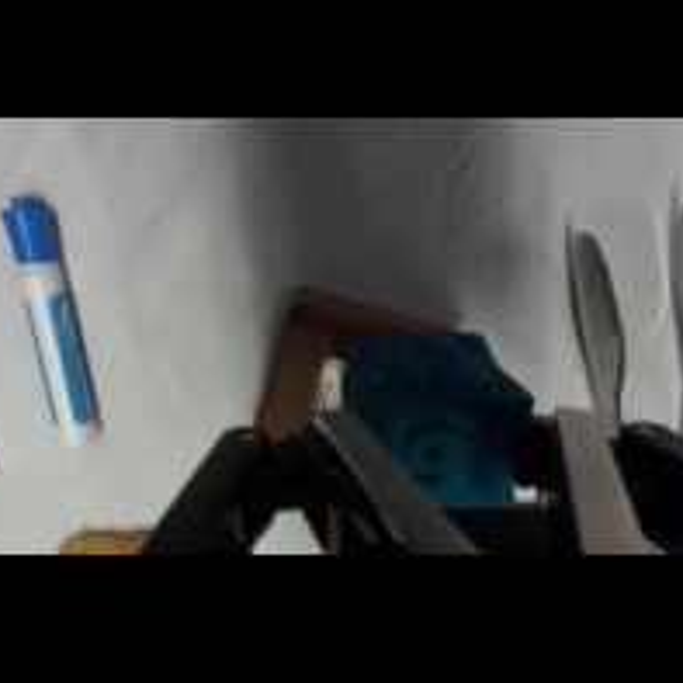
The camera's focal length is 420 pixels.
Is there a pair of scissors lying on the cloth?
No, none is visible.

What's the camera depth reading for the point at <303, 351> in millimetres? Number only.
178

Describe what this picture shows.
A gripper's jaws are around a teal cube with raised designs, above a white cloth where a marker, a brown wooden object and a silver knife-like utensil can be seen.

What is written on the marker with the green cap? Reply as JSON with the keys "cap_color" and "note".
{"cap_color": "blue", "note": "The marker's cap is blue, not green, and the writing on its label is too blurry to read."}

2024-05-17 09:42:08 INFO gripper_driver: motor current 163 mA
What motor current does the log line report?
The log line reports a motor current of 163 mA.

